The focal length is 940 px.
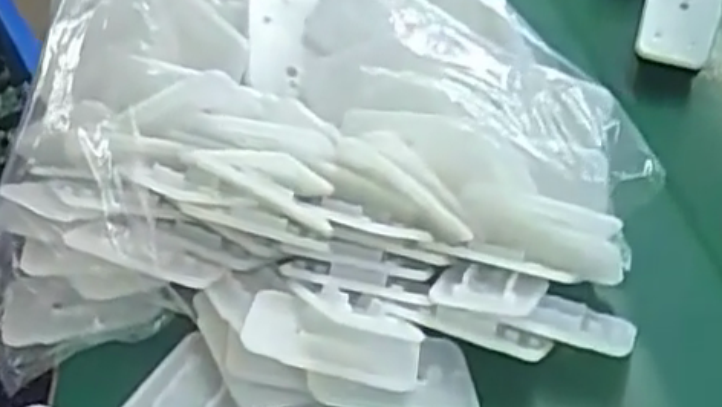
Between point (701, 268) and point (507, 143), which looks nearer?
point (507, 143)

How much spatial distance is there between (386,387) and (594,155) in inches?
5.46

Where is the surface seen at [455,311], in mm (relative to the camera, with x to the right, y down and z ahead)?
(38, 43, 381)

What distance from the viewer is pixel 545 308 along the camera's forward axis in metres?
0.388

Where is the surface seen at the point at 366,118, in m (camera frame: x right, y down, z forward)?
(0.002, -0.039, 0.425)

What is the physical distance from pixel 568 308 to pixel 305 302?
11.0 cm

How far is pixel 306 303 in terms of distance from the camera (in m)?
0.381

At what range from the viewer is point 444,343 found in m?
0.385

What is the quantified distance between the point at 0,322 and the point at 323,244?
0.483 feet

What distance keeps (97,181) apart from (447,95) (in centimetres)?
16.1

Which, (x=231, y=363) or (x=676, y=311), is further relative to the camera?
(x=676, y=311)

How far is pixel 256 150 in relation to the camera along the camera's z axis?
0.405 m

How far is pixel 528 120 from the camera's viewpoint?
0.402 meters

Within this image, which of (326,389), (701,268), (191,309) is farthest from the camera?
(701,268)

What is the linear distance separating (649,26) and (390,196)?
233 mm

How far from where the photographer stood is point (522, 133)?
39.8 cm

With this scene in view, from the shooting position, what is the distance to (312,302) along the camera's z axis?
1.251 feet

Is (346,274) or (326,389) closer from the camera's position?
(326,389)

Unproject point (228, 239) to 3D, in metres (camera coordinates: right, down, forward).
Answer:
(-0.059, 0.016, 0.417)

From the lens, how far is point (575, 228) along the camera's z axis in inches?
15.59

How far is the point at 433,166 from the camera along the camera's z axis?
0.402 m

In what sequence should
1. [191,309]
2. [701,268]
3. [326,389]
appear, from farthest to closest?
[701,268]
[191,309]
[326,389]

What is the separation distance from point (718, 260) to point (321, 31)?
215 mm
